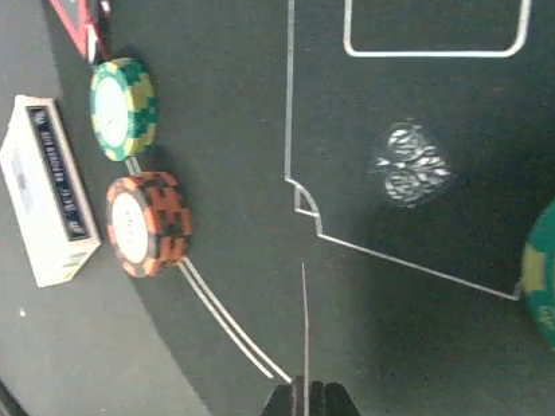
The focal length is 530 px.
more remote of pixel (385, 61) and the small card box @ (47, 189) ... The small card box @ (47, 189)
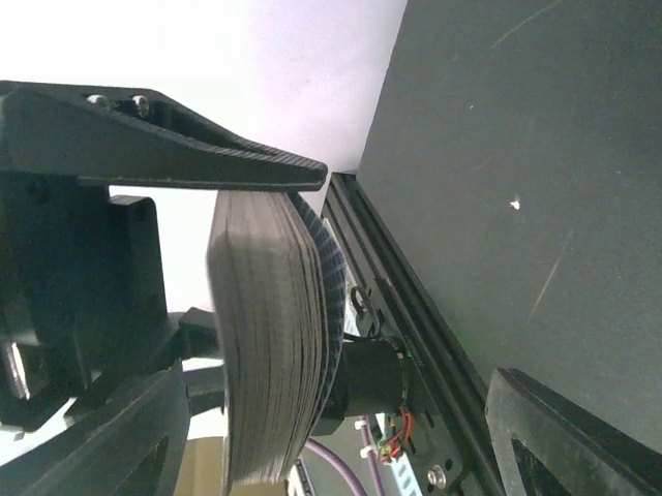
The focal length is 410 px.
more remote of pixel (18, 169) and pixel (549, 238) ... Pixel (549, 238)
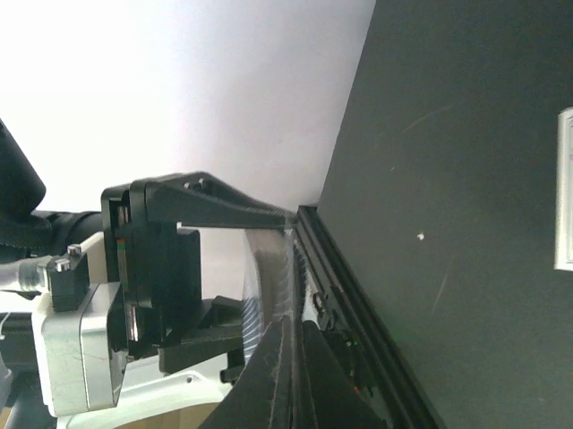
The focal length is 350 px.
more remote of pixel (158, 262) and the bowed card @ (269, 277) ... Pixel (158, 262)
